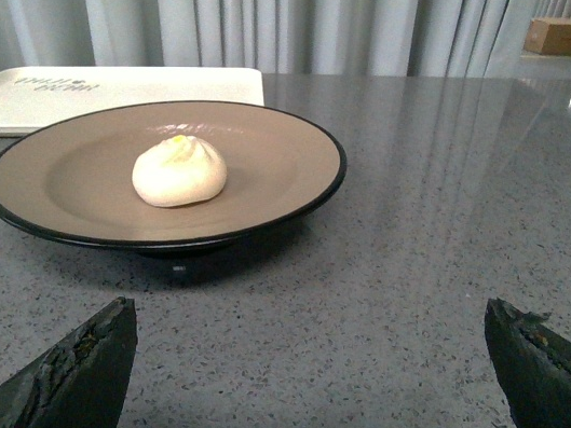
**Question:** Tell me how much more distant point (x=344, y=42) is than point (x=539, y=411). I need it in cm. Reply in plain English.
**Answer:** 61.0 centimeters, approximately.

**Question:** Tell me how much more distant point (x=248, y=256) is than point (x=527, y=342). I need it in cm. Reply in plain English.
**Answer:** 17.9 centimeters, approximately.

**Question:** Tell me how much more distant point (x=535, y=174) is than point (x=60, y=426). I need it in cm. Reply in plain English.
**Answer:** 32.3 centimeters, approximately.

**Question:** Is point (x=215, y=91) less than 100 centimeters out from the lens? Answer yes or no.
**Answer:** yes

